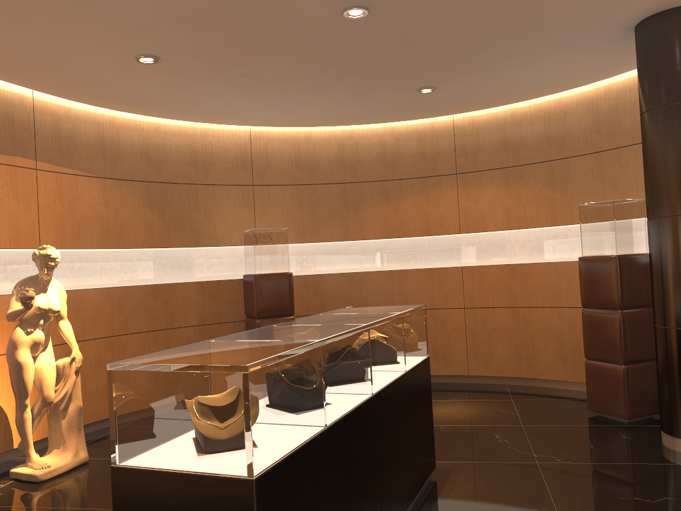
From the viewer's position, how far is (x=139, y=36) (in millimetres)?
4363

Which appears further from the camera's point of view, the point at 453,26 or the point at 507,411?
the point at 507,411

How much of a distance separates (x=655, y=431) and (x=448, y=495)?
7.35ft

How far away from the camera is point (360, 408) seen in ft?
9.46

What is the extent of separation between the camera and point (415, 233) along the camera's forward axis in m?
7.48

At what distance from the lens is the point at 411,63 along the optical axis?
5.28m

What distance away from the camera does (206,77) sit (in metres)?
5.35

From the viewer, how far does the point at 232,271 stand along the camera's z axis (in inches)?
282

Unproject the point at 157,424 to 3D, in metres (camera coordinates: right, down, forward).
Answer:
(-0.65, 0.60, 2.09)

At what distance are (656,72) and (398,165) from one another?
348 centimetres

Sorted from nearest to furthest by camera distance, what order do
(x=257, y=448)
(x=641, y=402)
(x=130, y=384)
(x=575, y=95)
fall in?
1. (x=257, y=448)
2. (x=130, y=384)
3. (x=641, y=402)
4. (x=575, y=95)

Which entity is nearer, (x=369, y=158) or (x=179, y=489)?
(x=179, y=489)

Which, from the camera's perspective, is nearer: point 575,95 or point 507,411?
point 507,411

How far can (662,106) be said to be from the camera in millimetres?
4444

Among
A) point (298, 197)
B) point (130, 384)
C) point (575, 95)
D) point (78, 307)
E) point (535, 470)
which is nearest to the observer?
point (130, 384)

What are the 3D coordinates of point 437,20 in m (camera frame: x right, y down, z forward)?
(0.72, -1.74, 4.36)

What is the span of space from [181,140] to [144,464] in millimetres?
5351

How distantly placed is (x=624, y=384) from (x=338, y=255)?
3.64 m

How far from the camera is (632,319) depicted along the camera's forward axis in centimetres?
526

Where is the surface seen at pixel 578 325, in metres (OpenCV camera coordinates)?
(2.63, 0.77, 6.52)

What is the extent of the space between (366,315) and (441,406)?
2.99 m

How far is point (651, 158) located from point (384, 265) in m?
3.62

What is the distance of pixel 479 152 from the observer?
7.19 meters
